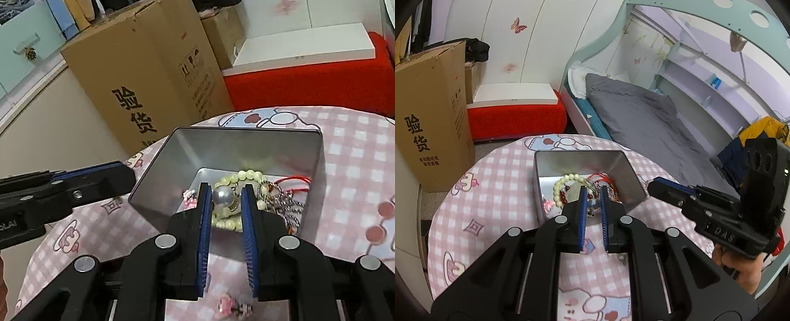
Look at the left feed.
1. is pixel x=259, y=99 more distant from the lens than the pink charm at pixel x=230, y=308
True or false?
true
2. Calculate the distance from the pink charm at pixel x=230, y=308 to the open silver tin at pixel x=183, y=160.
around 15.2 cm
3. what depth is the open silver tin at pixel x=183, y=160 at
around 27.4 cm
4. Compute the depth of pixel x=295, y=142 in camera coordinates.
around 20.5 cm
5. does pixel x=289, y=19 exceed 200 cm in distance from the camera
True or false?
false
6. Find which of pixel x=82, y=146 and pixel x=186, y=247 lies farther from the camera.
pixel x=82, y=146
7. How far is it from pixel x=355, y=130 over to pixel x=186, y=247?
around 23.9 cm
